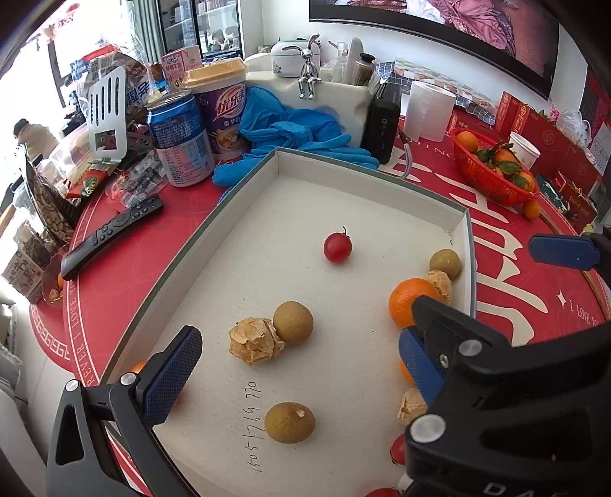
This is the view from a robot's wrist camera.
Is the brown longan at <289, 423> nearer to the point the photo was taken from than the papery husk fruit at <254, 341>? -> yes
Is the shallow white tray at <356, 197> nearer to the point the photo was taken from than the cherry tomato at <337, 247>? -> no
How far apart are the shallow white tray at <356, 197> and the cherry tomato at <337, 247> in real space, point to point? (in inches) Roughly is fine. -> 3 in
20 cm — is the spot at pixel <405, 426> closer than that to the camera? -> yes
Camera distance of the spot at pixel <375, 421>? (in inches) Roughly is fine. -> 5 in
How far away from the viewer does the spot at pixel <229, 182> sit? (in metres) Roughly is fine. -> 0.23 m
